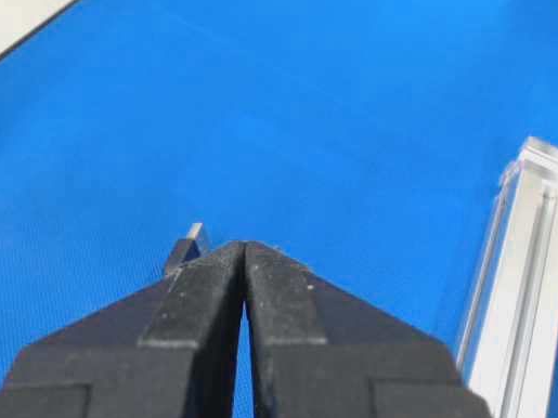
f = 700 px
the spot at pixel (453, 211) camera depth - 33.3cm.
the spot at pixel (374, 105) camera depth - 37.5cm.
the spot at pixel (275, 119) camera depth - 34.9cm.
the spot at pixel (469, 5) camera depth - 46.8cm.
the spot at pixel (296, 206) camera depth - 31.3cm.
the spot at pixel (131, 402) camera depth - 7.1cm.
